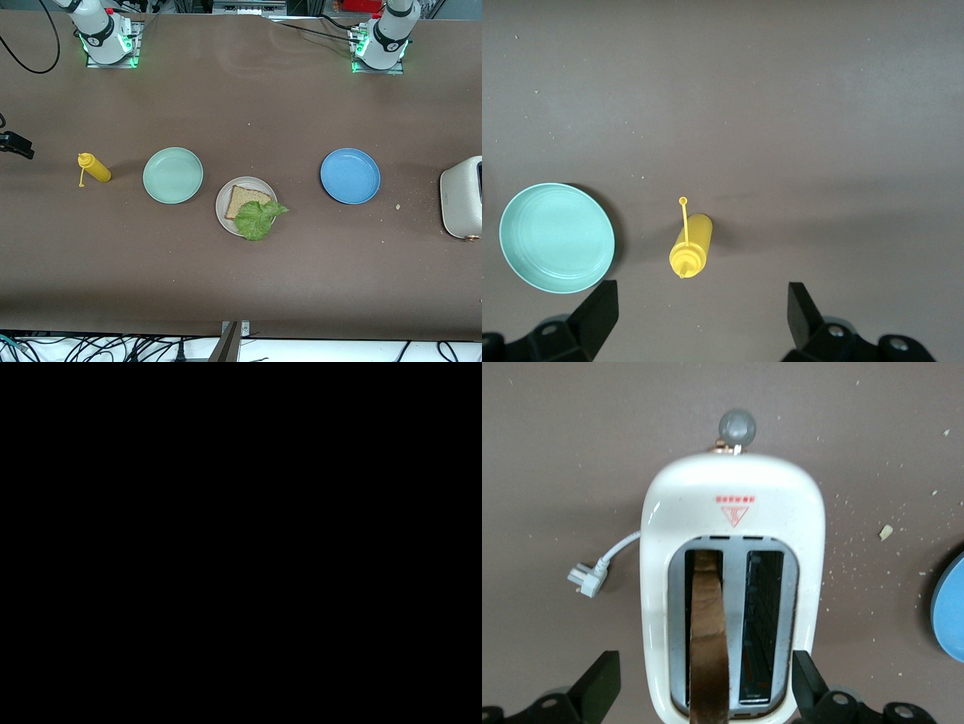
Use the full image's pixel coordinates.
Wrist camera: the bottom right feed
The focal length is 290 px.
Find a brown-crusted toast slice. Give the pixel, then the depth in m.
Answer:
(708, 641), 0.148 m

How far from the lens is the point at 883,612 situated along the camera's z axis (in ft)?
1.317

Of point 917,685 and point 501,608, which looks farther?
point 917,685

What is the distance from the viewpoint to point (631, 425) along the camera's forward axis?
0.313m

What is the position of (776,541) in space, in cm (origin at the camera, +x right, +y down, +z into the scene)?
(3.4, -0.3, 19.4)

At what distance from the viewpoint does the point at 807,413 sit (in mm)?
324

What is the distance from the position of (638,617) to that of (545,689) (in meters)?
0.170

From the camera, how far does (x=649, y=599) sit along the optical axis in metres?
0.196

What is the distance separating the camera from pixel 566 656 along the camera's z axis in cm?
38.3

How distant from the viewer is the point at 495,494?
1.058 feet

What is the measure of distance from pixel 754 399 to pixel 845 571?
239 millimetres

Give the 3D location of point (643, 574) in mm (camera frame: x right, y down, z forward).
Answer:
(-54, 19, 194)

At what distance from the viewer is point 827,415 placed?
326 mm

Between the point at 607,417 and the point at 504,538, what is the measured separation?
0.186 metres

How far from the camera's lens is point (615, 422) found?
31.1cm

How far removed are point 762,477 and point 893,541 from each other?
0.276m

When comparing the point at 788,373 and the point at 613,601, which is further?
the point at 613,601

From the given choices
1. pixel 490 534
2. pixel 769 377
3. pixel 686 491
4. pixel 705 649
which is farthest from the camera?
pixel 490 534
